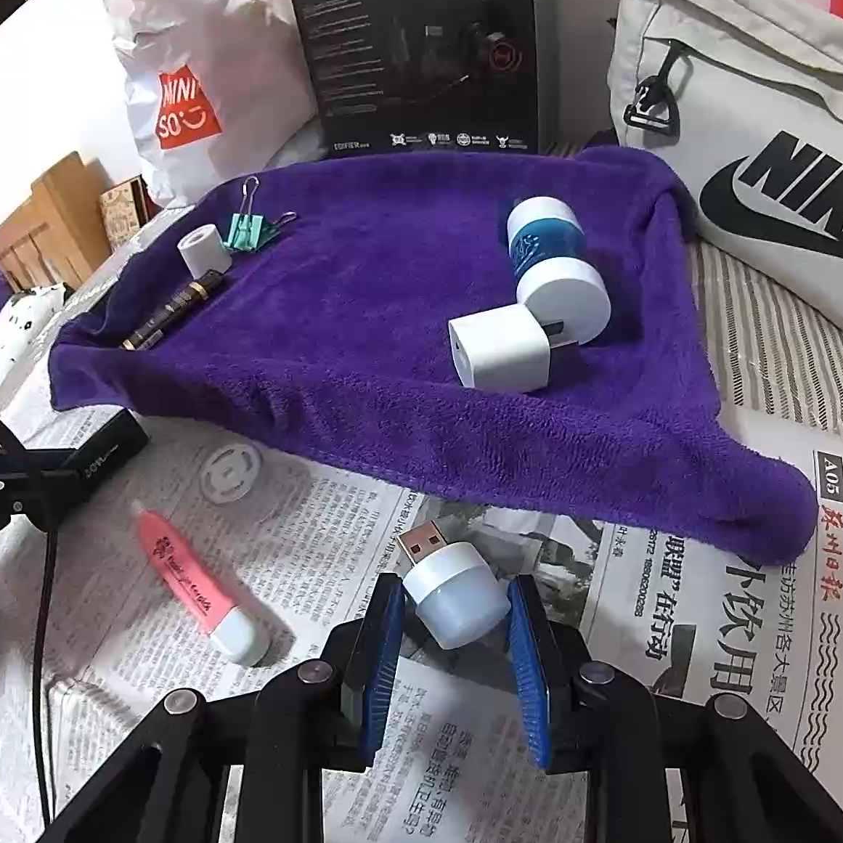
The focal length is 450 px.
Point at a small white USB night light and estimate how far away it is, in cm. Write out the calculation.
Position in the image: (457, 597)
Opposite edges: (415, 603), (481, 557)
Apparent size = sqrt((481 - 415)**2 + (603 - 557)**2) = 80 px
Actual size ~ 2.1 cm
Distance = focal length * actual size / apparent size = 450 * 2.1 / 80 = 11.8 cm
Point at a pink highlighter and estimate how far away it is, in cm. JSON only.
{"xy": [194, 589], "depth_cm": 12.6}
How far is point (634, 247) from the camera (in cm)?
20.1
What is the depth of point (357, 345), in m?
0.187
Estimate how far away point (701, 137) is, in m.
0.167
